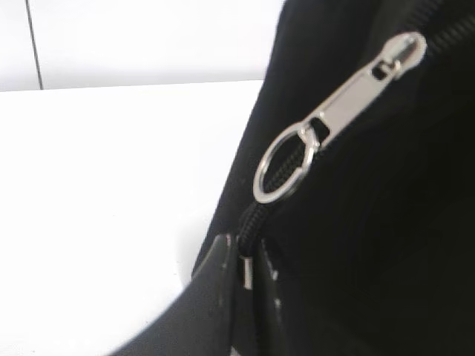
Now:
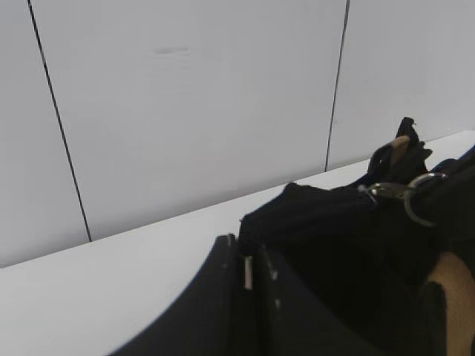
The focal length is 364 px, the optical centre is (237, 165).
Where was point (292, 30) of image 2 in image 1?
out of view
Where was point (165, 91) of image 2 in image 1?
out of view
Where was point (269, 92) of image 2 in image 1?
out of view
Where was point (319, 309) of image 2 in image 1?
on the gripper
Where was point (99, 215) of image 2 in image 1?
[57, 55]
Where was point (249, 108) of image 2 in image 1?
out of view
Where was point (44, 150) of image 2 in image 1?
out of view
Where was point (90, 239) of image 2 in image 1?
[41, 86]
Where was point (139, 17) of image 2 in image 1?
out of view
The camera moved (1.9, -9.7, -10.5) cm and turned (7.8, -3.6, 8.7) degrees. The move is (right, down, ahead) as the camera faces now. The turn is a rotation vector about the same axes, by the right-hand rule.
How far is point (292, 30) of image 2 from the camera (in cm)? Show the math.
Match in image 1: out of view, so can't triangulate
Depth ≈ 50.8 cm
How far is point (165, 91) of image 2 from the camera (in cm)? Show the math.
Match in image 1: out of view, so can't triangulate
Depth ≈ 45.8 cm
